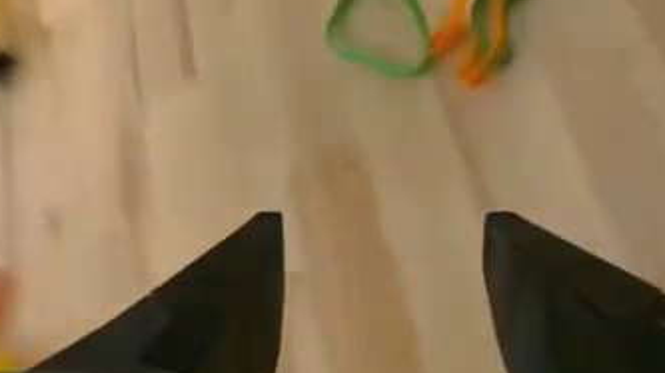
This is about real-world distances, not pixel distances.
what is distance between pixel (80, 36) and pixel (34, 282) I'd say 167 mm.
What's the camera's distance to pixel (412, 358)? Roughly 280 mm.
the depth at pixel (80, 36)? Looks like 440 mm.
how far past pixel (318, 168) is pixel (14, 48), depth-wise Pixel (14, 48) sits 153 mm further back.
Of the two, pixel (282, 124) and pixel (34, 282), which is closest to the camera? Pixel (282, 124) is closest.
how far away is pixel (372, 236) from the camera in this shot Around 300 mm.
